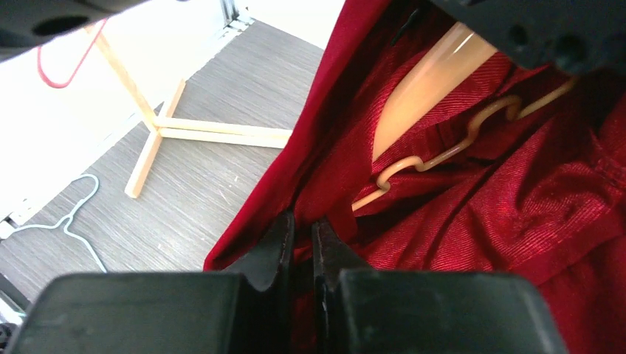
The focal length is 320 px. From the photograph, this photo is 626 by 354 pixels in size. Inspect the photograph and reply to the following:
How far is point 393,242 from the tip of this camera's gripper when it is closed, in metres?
0.063

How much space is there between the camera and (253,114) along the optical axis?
63.9 centimetres

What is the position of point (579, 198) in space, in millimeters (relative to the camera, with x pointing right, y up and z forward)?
(138, -9, 161)

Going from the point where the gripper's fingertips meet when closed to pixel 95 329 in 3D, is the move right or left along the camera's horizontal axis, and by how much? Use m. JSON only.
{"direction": "left", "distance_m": 0.017}

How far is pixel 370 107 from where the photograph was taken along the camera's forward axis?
0.376 feet

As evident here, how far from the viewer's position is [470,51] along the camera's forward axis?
90mm

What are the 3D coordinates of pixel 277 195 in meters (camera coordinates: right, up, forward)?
(-0.012, -0.006, 0.123)

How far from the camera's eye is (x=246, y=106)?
64.9 centimetres

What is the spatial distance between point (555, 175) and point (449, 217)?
0.056 metres

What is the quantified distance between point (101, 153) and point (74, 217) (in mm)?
130

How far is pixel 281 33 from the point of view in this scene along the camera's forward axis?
75.3cm

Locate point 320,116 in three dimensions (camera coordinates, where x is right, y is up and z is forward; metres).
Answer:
(0.004, 0.023, 0.114)

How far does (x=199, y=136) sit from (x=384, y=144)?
540 mm

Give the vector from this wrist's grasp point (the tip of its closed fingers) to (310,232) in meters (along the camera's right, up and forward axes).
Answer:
(0.004, -0.004, -0.012)

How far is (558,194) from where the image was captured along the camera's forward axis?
16.4cm

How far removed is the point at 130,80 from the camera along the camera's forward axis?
49.3cm

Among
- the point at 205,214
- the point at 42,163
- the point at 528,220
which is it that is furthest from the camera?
the point at 42,163

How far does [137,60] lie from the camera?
26.29 inches

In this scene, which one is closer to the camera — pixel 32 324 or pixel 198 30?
pixel 32 324

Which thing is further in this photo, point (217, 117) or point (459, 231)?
point (217, 117)

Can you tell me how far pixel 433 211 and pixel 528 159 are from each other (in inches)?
2.17

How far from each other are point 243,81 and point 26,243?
0.479 metres

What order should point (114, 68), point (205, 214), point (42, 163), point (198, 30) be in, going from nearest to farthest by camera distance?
point (114, 68) → point (205, 214) → point (42, 163) → point (198, 30)

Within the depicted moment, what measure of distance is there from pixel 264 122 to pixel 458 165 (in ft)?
1.608

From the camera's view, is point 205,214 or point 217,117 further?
point 217,117

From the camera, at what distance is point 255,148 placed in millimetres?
601

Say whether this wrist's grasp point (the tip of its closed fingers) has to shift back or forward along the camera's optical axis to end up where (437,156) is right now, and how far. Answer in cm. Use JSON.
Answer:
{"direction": "forward", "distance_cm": 2.6}
